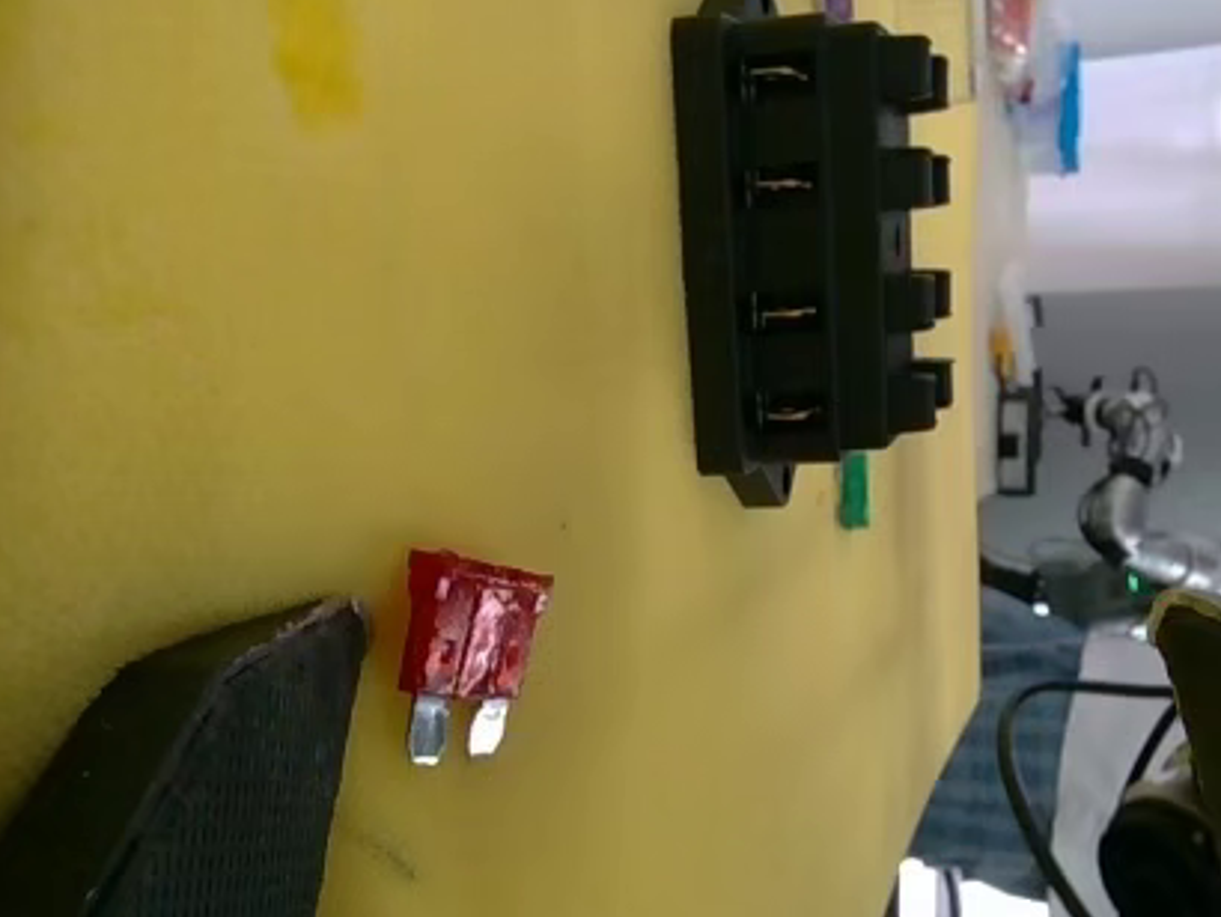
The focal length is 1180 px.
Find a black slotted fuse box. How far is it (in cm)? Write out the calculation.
Position in the image: (814, 245)
Edges: (807, 16), (828, 462)
Apparent size = √((828 − 807)² + (462 − 16)²) = 446 px
Real size ≈ 6.3 cm
Distance from the camera = focal length × real size / apparent size = 1180 × 6.3 / 446 = 16.7 cm
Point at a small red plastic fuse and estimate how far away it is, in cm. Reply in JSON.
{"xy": [474, 641], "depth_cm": 10.5}
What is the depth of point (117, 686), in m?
0.072
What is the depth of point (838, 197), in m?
0.166
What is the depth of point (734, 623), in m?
0.201
